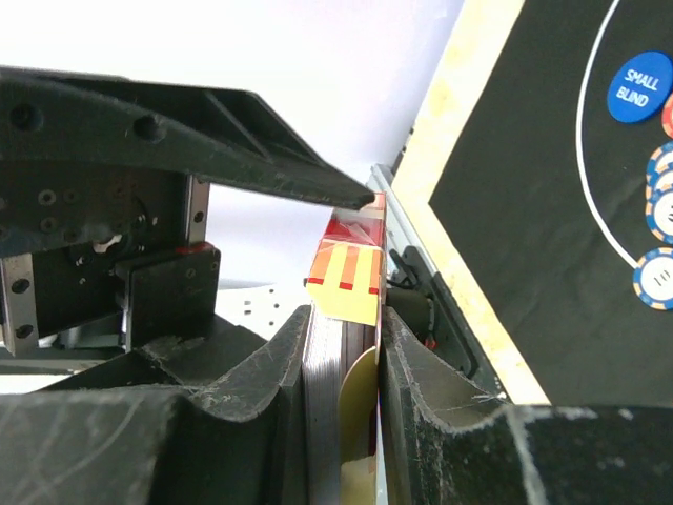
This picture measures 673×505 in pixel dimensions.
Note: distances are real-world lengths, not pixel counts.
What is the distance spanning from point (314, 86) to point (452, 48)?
192mm

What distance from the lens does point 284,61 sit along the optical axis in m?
0.609

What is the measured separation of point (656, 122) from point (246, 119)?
0.280 m

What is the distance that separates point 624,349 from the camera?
30.8 cm

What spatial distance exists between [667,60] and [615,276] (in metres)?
0.149

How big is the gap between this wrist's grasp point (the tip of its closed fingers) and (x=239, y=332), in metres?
0.100

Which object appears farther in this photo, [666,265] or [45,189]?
[666,265]

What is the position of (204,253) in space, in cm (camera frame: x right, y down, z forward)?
(-6.5, 0.0, 22.7)

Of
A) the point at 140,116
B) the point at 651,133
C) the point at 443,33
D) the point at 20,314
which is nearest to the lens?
the point at 140,116

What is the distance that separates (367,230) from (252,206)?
60.8 cm

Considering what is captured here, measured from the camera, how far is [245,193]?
73.0 centimetres

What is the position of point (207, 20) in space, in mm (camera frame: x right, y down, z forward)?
(-156, -282, 561)

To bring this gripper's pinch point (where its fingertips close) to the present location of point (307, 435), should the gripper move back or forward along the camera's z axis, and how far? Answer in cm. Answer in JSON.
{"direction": "back", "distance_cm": 5.0}

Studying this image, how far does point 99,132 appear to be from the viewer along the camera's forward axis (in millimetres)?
142

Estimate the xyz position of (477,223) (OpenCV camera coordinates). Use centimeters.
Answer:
(15.0, -3.0, 47.9)

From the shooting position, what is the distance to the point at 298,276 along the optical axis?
864mm

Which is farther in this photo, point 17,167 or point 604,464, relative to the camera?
point 17,167

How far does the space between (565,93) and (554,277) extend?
0.157 m

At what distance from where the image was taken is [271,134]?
193 mm

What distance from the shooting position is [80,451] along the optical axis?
0.032 metres

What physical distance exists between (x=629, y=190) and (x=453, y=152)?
242mm

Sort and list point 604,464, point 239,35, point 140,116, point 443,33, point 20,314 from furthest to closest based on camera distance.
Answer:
point 443,33
point 239,35
point 20,314
point 140,116
point 604,464

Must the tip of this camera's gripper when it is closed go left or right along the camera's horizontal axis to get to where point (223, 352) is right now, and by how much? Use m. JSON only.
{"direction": "left", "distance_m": 0.056}

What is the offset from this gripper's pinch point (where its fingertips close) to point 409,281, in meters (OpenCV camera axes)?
(0.090, 0.009, 0.435)

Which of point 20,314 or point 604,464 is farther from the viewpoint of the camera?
point 20,314

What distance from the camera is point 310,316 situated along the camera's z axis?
0.117 m

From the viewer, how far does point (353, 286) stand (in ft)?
0.416
